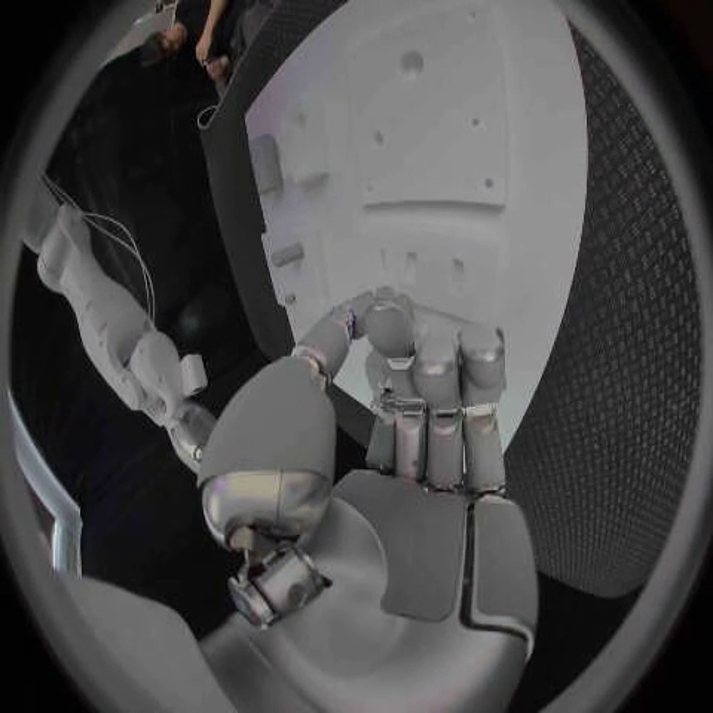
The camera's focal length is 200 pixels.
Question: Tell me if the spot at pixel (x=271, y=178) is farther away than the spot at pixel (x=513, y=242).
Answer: yes

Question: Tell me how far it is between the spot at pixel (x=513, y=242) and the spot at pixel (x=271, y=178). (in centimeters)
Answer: The Euclidean distance from the spot at pixel (x=513, y=242) to the spot at pixel (x=271, y=178) measures 25.8 cm.

